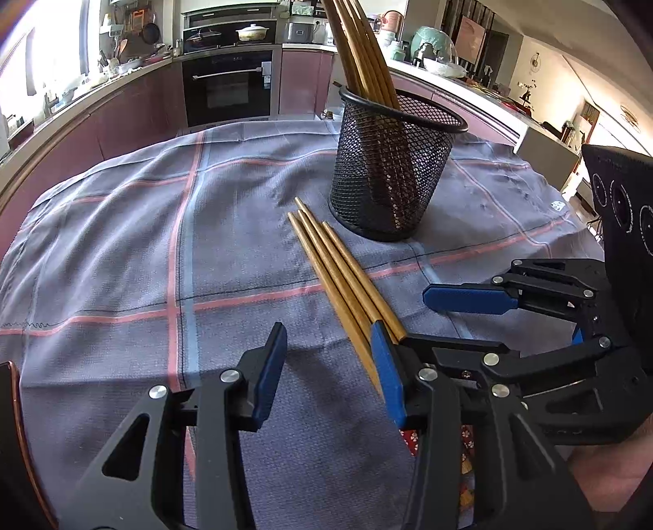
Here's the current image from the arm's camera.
Prompt: Would you say the point at x=126, y=342 is behind the point at x=236, y=105, depth-wise, from the camera's view? Reply YES or NO.
Response: NO

Prompt: Can you tell me which is farther away, the point at x=244, y=257 or the point at x=292, y=107?
Response: The point at x=292, y=107

Prompt: Please determine how far apart the point at x=244, y=257 and the point at x=165, y=109 are.
Response: 204.4 cm

Prompt: how far away is the point at x=483, y=303 from the camera in this shot
Response: 12.8 cm

Prompt: What's farther from the viewpoint: the point at x=165, y=109 or the point at x=308, y=152?
Response: The point at x=165, y=109

Prompt: what's the real distance the point at x=308, y=152 to the point at x=292, y=107
Response: 216.9 cm

Prompt: How much distance lies between the point at x=483, y=303 and the point at x=126, y=342, point to point?
Response: 21.2 cm

